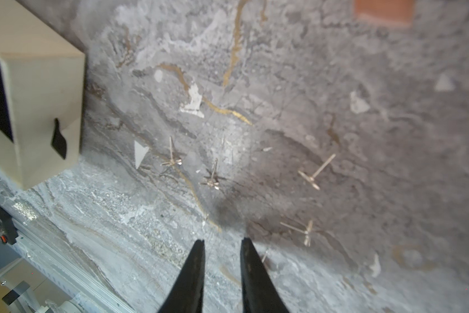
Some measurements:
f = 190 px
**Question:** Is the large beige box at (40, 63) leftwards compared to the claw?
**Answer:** Yes

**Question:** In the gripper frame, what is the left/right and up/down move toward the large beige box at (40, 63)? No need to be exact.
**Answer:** Left by 8 centimeters; up by 8 centimeters

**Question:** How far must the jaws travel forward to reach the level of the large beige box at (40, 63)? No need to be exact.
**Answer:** 2 centimeters

